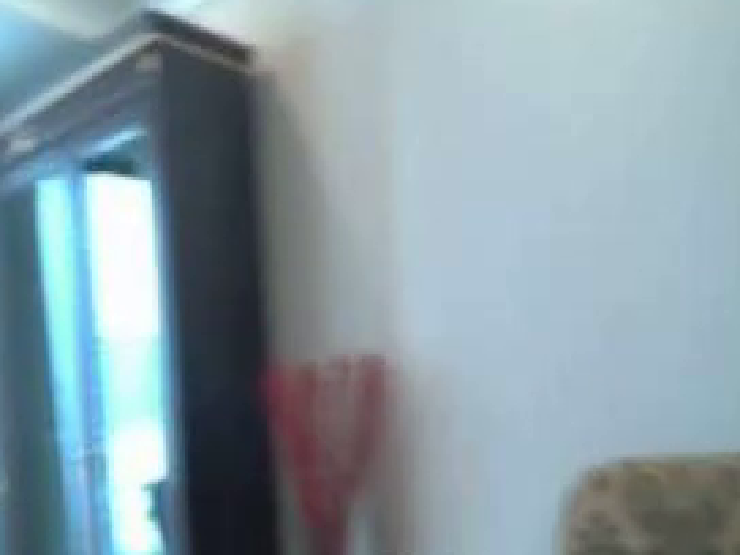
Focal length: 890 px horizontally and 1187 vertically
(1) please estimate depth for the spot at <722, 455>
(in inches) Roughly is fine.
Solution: 71
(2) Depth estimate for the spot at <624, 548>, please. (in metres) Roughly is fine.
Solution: 1.86
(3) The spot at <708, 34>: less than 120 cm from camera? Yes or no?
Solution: no
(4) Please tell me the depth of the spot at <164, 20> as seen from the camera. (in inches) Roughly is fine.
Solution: 113
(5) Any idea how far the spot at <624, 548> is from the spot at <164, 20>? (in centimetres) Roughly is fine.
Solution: 187
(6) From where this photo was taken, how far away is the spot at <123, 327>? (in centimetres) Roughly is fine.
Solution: 295
